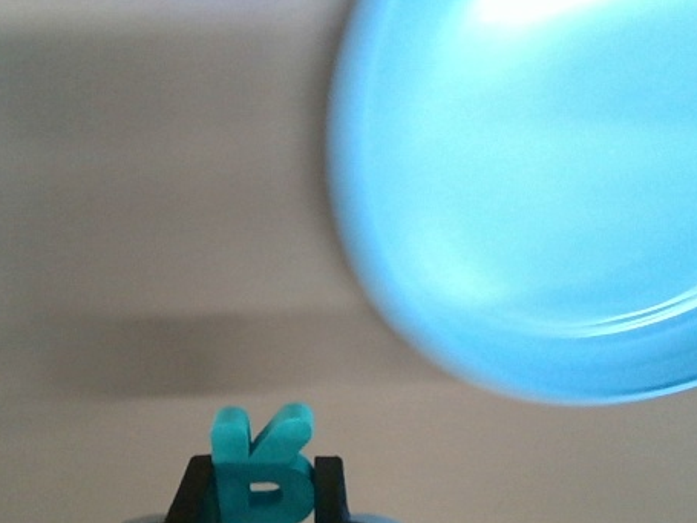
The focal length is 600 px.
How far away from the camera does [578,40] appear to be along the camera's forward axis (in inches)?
7.49

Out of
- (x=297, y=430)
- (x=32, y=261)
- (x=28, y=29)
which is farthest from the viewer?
(x=32, y=261)

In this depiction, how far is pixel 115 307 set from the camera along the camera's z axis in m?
0.210

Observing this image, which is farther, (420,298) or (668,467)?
(668,467)

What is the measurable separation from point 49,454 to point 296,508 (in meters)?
0.140

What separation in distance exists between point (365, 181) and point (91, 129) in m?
0.090

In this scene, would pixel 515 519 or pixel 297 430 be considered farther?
pixel 515 519

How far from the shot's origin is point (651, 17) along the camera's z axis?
0.191 meters

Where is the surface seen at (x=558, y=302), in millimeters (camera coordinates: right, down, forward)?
(77, 15, 224)

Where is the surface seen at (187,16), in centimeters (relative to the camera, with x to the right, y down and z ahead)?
(-4.9, -7.4, 17.6)

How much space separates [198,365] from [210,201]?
0.066m

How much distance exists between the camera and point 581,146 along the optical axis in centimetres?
20.4

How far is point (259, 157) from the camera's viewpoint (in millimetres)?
195

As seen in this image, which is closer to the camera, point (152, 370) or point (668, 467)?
point (152, 370)

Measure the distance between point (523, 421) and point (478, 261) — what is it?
8.3 cm

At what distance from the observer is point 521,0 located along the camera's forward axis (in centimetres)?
18.3

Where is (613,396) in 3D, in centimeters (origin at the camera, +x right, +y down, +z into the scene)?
(9.7, 5.0, 22.3)

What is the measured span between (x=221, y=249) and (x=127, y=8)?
8.2cm

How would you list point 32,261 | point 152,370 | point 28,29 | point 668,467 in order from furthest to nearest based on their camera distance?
point 668,467 → point 152,370 → point 32,261 → point 28,29

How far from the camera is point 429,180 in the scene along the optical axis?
0.655 feet

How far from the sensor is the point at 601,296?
0.226 meters

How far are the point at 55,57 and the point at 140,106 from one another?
0.093ft

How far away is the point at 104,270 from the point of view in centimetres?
20.4
